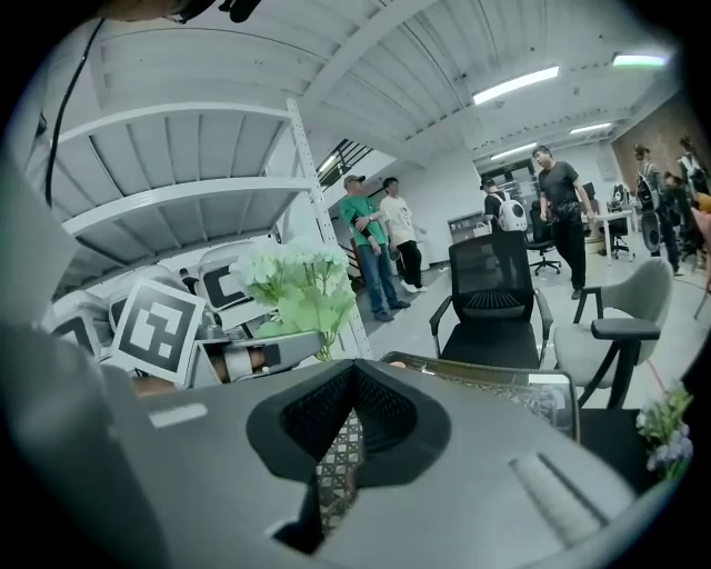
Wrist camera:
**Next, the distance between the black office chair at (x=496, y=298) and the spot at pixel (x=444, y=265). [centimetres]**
330.8

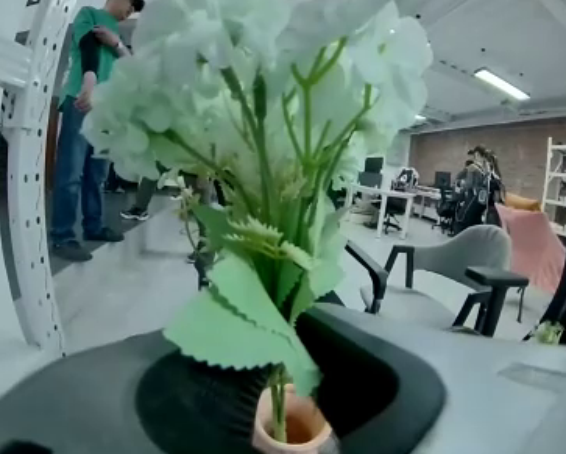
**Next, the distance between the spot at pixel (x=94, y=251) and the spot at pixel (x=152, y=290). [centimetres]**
44.3

